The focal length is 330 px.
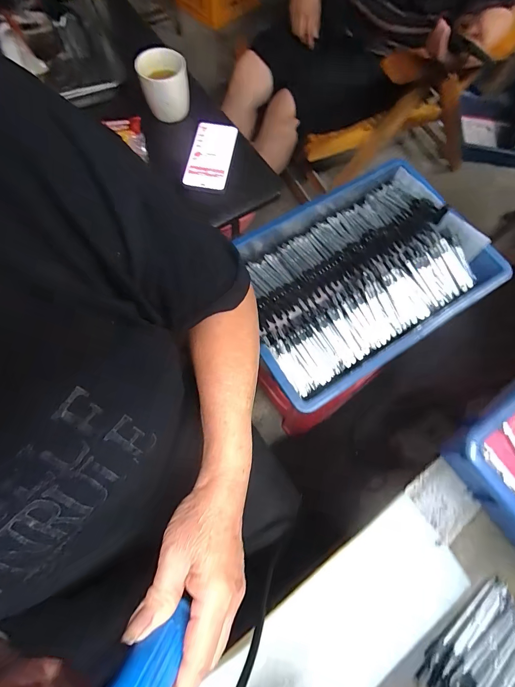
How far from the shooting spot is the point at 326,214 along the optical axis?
593 mm

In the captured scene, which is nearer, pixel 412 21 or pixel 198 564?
pixel 198 564

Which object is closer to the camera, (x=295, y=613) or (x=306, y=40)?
(x=295, y=613)

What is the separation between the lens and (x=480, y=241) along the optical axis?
0.533 metres

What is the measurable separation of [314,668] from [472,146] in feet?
5.325

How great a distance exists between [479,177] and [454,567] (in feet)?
4.700

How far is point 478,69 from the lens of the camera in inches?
32.32

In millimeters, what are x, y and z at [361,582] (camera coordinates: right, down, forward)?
(96, 222, 303)

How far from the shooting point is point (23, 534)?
202 millimetres

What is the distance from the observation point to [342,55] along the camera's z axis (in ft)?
2.555

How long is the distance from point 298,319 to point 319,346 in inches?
2.18

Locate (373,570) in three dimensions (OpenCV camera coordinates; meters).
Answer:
(0.108, 0.213, 0.305)

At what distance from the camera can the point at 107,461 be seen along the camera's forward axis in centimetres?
22.4

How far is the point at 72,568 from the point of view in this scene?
0.864 ft

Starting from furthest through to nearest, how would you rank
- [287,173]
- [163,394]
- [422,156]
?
[422,156]
[287,173]
[163,394]

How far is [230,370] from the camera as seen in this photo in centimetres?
28.8

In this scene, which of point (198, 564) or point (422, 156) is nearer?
point (198, 564)

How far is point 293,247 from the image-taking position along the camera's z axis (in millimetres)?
581

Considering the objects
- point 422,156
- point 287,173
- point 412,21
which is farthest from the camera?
point 422,156

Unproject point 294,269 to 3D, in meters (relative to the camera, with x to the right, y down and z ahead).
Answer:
(0.063, -0.128, 0.559)

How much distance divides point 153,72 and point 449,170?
3.854 feet

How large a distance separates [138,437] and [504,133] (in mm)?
1742

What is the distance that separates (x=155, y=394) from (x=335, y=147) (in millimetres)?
903
